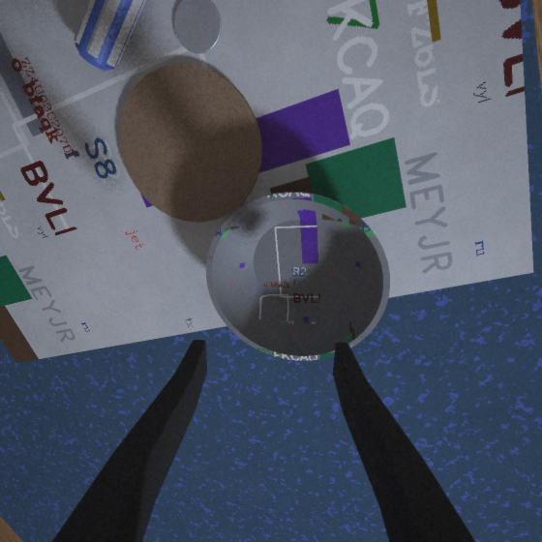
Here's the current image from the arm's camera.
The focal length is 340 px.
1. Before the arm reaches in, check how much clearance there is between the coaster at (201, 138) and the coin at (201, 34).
~0.5 cm
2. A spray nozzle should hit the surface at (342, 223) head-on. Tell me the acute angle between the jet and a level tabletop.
~38 degrees
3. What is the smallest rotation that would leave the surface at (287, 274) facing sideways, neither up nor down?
~90 degrees
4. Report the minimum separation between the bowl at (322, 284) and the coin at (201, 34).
~8.1 cm
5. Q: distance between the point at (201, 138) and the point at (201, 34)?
~5.0 cm
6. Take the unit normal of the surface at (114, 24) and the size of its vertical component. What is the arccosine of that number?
~53 degrees
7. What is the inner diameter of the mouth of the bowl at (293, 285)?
~9.4 cm
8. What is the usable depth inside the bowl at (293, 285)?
~2.7 cm
